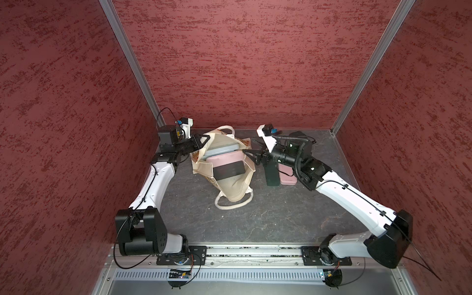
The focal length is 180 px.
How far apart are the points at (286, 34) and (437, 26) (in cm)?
52.1
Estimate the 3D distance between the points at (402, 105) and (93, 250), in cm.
137.0
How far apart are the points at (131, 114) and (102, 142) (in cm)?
23.5
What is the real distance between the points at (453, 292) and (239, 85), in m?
1.15
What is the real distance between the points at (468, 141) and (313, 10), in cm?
69.4
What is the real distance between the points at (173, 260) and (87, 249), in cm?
31.1
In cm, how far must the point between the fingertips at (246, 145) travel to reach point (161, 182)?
31.7
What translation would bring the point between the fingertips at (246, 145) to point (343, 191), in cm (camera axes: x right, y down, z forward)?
25.3, 12.3, -20.0
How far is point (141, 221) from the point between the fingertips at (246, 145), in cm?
40.3
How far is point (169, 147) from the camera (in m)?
0.63
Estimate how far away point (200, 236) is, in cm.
80.4
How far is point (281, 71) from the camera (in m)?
0.94
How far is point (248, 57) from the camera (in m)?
0.88
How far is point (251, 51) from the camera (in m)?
0.85
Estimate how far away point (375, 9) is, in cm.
74.1
